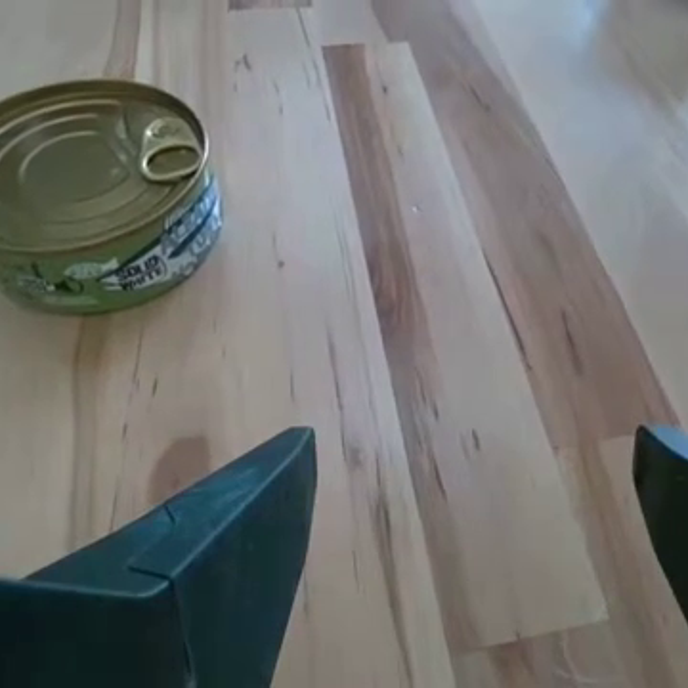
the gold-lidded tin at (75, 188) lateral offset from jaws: Left by 12 cm
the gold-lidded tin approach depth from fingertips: 11 cm
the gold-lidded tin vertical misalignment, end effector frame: Up by 3 cm
